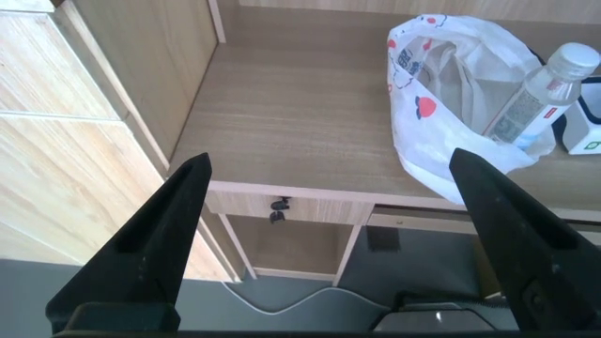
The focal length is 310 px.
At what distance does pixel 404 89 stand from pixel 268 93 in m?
0.240

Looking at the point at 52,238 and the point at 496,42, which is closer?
the point at 496,42

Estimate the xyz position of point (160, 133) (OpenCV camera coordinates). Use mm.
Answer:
(-199, -59, 437)

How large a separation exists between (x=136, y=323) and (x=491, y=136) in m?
0.472

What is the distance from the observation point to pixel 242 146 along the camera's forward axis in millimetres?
485

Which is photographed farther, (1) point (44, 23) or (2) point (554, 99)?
(2) point (554, 99)

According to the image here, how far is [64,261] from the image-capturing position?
3.495 ft

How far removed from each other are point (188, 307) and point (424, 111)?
95.3 centimetres

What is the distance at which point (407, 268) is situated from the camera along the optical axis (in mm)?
1090

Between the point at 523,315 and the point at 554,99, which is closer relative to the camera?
the point at 523,315

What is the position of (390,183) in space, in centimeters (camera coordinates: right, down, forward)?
(13.1, 1.2, 45.3)

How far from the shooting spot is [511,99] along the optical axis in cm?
38.2

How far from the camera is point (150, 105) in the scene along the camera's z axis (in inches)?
16.01

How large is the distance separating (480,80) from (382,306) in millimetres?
766

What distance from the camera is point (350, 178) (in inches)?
17.96

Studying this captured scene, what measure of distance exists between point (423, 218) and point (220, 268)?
0.598m

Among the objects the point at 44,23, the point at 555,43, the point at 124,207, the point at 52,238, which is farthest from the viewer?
the point at 52,238

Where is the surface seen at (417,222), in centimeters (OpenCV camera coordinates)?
(20.7, 8.3, 54.7)

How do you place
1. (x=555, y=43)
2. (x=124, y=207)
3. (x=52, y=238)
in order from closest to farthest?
1. (x=124, y=207)
2. (x=555, y=43)
3. (x=52, y=238)

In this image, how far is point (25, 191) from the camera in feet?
1.841

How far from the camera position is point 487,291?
1.003 metres

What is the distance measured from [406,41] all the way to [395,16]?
22.2 centimetres

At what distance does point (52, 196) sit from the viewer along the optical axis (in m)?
0.570
